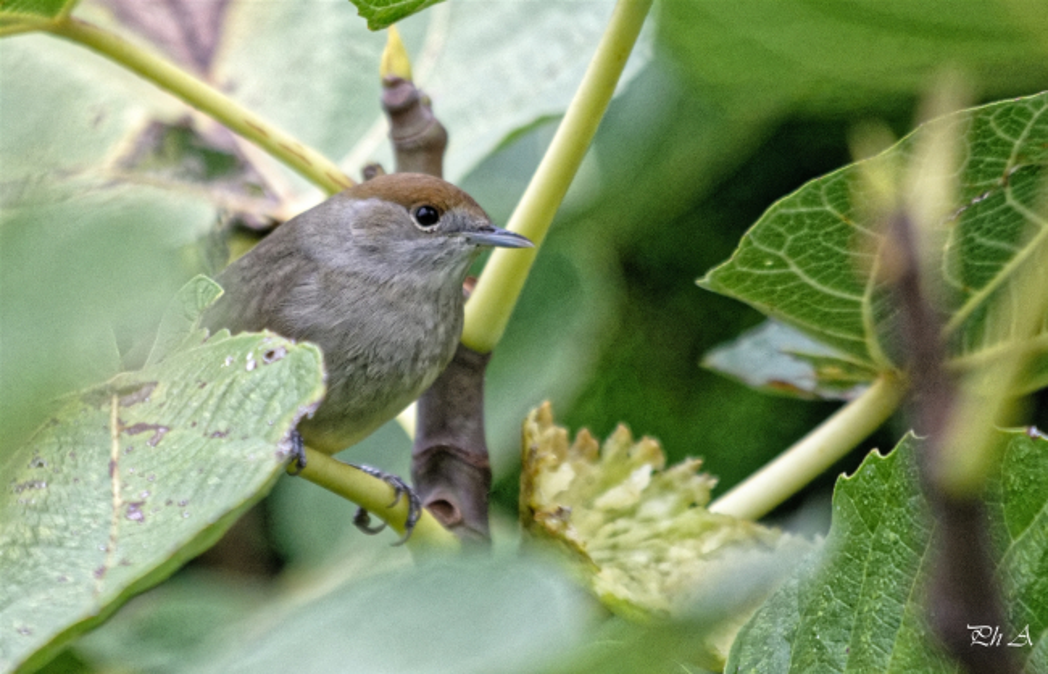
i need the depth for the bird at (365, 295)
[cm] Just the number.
29.4
